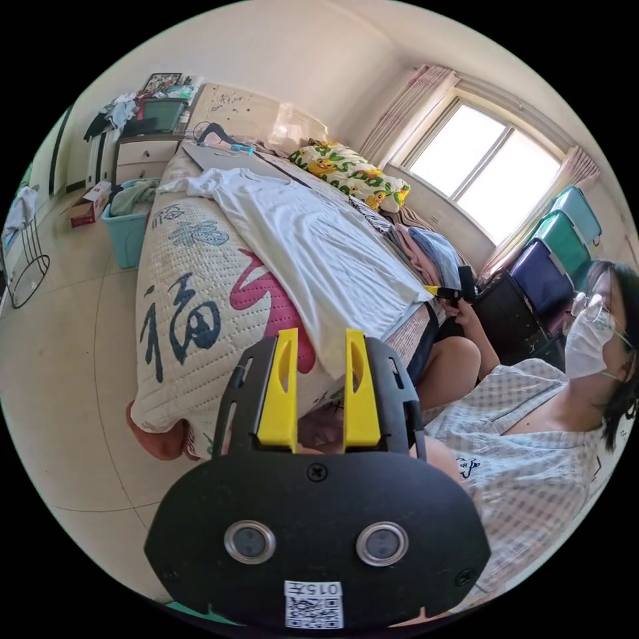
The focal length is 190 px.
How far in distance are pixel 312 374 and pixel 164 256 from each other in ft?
0.86

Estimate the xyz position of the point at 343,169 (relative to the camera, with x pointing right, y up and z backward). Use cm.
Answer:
(20.5, 140.1, -133.4)

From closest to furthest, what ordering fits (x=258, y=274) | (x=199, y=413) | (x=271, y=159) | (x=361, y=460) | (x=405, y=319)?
(x=361, y=460) → (x=199, y=413) → (x=258, y=274) → (x=405, y=319) → (x=271, y=159)

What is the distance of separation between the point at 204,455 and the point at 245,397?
306 millimetres

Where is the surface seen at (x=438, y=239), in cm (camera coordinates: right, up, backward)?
(58.4, 42.9, -77.0)

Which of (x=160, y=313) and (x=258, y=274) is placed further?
(x=258, y=274)

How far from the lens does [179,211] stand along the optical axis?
0.26m

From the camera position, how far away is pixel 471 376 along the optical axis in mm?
445

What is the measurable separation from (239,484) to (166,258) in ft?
0.92

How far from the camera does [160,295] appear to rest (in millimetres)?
172

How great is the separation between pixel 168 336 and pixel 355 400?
194 mm

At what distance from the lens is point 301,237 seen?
0.36 m

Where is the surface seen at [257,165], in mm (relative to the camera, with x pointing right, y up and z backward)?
(-329, 826, -724)

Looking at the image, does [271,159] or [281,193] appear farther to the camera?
[271,159]

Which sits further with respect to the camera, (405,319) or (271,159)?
(271,159)

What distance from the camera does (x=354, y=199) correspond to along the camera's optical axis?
1017mm

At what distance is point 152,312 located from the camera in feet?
0.53

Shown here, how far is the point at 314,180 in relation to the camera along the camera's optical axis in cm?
116.1

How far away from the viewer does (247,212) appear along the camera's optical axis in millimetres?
343

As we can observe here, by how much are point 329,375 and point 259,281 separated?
0.504 ft

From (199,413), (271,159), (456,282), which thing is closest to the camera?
(199,413)

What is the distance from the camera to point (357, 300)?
0.32m

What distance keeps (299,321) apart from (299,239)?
8.49 inches
